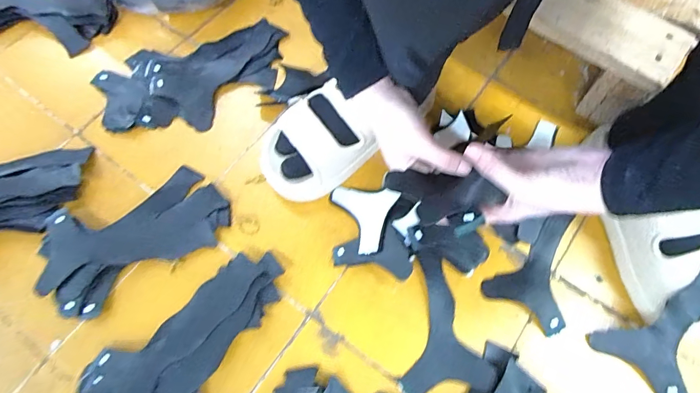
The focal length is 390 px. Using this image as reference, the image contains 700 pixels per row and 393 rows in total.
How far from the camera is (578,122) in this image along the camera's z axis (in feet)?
1.635

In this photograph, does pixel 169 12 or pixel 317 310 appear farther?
pixel 169 12

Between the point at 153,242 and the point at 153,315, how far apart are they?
3.25 inches

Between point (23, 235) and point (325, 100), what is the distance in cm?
38.9

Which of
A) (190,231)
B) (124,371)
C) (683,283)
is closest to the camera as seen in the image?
(683,283)

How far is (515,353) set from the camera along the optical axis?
1.325 ft

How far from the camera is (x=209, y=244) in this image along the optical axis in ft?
1.554

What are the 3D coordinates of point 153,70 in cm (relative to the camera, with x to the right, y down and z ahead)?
(-25.9, -16.7, 54.1)

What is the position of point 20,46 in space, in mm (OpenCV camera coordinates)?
(-471, -216, 601)

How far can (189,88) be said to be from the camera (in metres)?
0.548

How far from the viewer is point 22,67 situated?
578 mm

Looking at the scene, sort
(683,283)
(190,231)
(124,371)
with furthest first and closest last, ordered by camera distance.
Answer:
(190,231), (124,371), (683,283)

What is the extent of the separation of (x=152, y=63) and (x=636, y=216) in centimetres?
58.2

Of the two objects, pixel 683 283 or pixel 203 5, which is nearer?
pixel 683 283

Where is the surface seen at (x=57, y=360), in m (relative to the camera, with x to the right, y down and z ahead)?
(-0.311, 0.176, 0.443)

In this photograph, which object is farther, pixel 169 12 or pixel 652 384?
pixel 169 12

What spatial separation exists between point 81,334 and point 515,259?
494 mm

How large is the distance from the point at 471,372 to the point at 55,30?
0.714m

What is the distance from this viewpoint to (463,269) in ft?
1.460

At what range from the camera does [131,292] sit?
0.459 m

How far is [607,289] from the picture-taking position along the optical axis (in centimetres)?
42.2

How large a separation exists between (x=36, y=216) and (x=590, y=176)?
59.0cm

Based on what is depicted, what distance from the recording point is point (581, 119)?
0.497 meters
